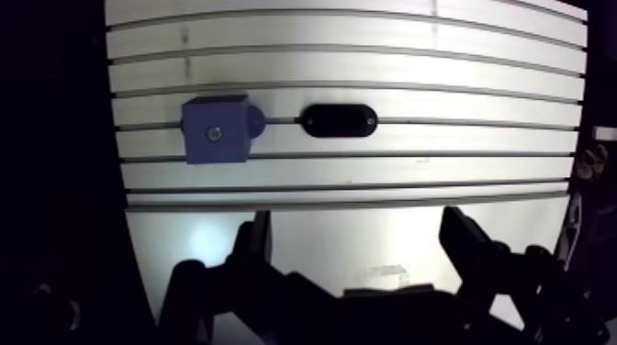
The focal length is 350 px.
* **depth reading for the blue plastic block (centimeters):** 40.7
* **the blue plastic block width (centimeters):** 7.9
